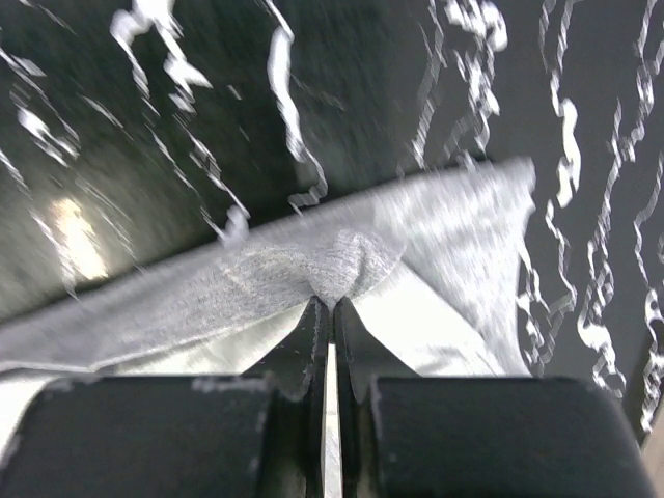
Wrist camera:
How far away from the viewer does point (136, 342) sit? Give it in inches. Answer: 6.6
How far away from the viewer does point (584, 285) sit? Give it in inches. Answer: 9.8
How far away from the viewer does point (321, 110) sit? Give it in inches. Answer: 6.8
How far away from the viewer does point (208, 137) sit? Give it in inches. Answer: 6.4
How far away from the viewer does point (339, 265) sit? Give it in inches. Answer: 6.7
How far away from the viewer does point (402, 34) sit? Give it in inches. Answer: 6.7
